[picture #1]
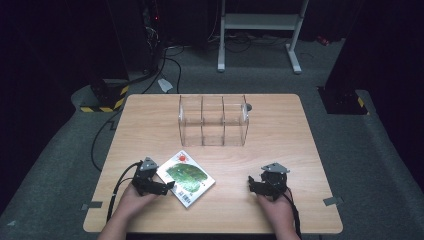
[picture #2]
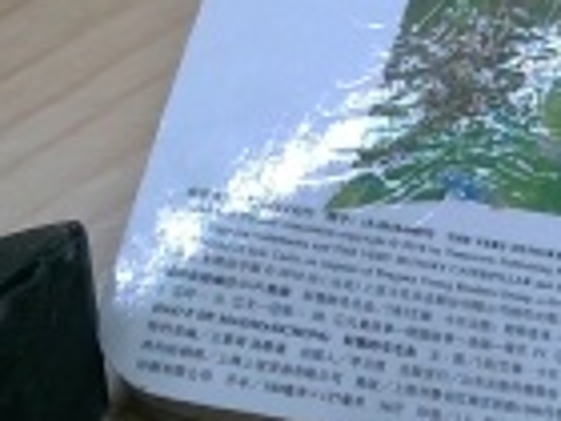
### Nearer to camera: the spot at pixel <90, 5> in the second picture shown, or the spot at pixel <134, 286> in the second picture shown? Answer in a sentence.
Pretty sure it's the spot at pixel <134, 286> in the second picture shown.

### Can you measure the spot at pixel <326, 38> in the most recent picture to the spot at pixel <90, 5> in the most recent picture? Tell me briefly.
Just about 4.1 centimetres.

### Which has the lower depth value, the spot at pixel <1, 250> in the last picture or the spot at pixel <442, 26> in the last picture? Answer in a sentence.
The spot at pixel <1, 250> in the last picture is nearer.

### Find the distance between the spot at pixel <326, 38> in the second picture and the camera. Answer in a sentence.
I'd estimate 10.8 centimetres.

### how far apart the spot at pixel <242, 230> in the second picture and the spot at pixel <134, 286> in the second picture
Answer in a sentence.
That's roughly 1.5 centimetres.

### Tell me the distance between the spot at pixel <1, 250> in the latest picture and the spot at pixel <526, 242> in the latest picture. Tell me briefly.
5.3 centimetres or so.

